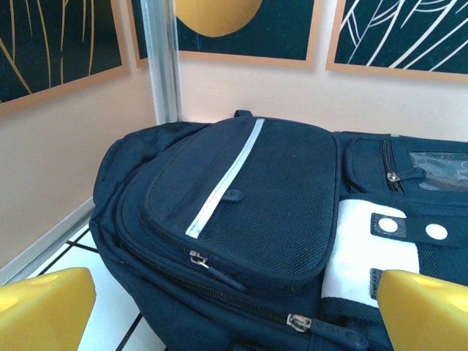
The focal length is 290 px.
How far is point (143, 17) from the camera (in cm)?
43.3
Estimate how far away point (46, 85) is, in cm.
30.6
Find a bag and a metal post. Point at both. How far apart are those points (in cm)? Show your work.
Bag: at (248, 212), depth ≈ 23.0 cm
Metal post: at (162, 58), depth ≈ 47.7 cm
Gap across the image ≈ 25.8 cm
Depth gap = 47.7 - 23.0 = 24.7 cm
Distance = sqrt(gap across the image^2 + depth gap^2) = sqrt(25.8^2 + 24.7^2) = 35.7 cm
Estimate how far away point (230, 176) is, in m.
0.268
